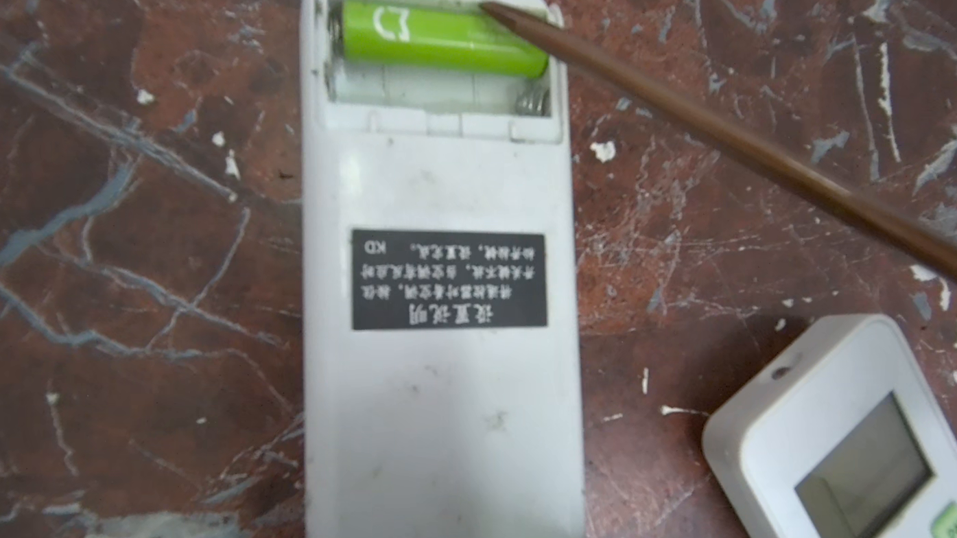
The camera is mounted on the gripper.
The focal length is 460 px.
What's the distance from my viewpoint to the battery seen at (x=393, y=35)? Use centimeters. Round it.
9 cm
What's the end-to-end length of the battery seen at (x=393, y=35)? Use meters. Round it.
0.04 m
